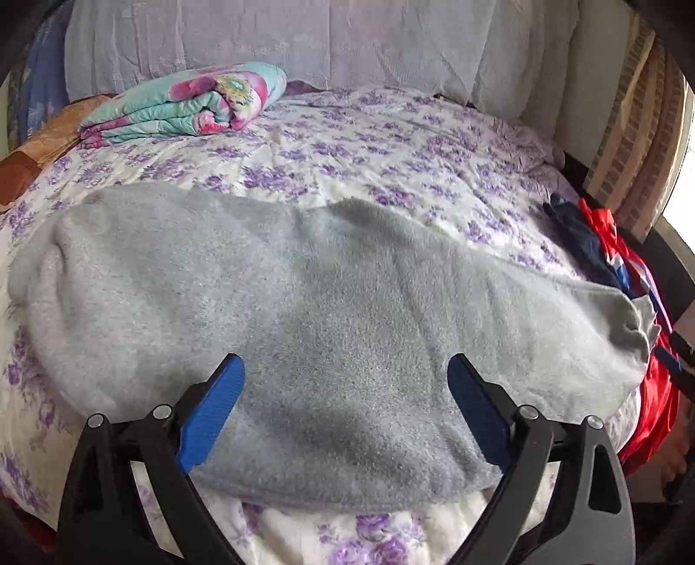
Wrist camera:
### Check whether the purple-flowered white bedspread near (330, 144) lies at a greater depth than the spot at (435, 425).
yep

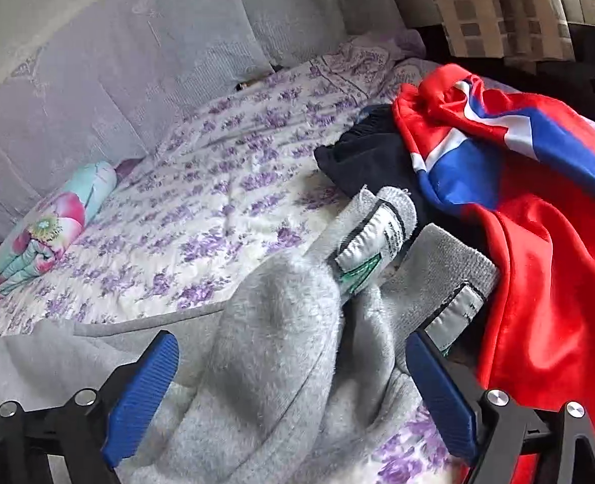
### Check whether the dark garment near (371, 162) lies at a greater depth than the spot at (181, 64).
nope

